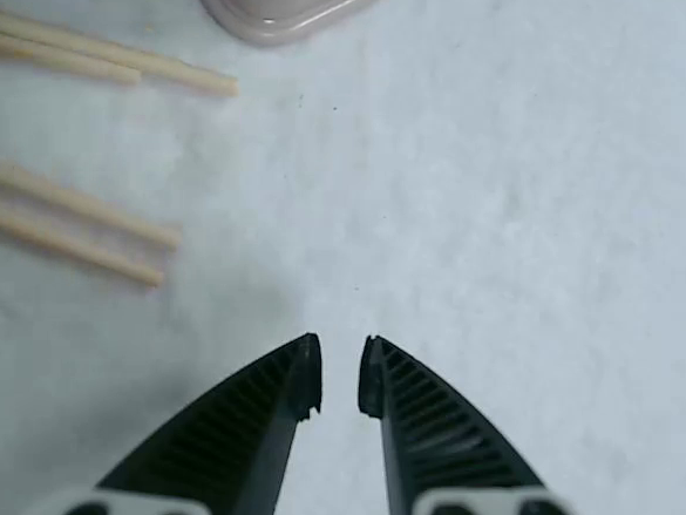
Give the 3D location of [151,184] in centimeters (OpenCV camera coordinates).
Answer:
(-5.1, -1.9, 14.2)

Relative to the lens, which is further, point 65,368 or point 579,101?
point 579,101

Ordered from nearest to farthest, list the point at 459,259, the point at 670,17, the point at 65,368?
the point at 65,368 < the point at 459,259 < the point at 670,17

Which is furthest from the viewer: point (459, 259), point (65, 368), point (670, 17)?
point (670, 17)

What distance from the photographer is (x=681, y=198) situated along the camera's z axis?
205 mm

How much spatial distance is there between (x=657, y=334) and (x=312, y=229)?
13.0 centimetres

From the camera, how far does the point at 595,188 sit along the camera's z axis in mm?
191

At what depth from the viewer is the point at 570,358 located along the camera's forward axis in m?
0.173

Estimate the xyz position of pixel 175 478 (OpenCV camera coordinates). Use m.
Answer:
(-0.026, 0.034, 0.082)

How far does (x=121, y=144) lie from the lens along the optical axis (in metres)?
0.140

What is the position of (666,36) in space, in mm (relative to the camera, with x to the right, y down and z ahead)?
(136, -92, 222)

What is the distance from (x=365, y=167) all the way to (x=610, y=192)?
0.096 metres

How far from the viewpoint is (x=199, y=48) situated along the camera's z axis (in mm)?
153

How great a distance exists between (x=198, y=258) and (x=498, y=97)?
0.117 meters

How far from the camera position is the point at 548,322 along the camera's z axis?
0.173 meters

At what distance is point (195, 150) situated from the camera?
14.7cm

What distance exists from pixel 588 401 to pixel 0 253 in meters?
0.174

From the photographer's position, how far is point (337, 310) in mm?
150

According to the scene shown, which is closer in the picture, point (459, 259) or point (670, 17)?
point (459, 259)

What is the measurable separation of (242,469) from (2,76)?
0.383 ft

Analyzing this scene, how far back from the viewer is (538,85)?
0.631 ft

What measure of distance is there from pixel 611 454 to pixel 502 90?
0.417 feet

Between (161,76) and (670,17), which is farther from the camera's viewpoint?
(670,17)
